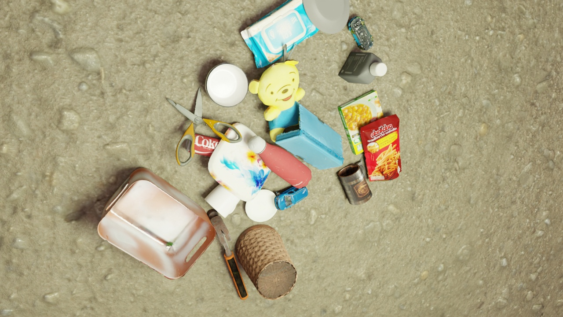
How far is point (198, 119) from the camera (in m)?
1.068
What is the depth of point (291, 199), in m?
1.215
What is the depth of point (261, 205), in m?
1.220
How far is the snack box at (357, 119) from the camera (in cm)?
128.2
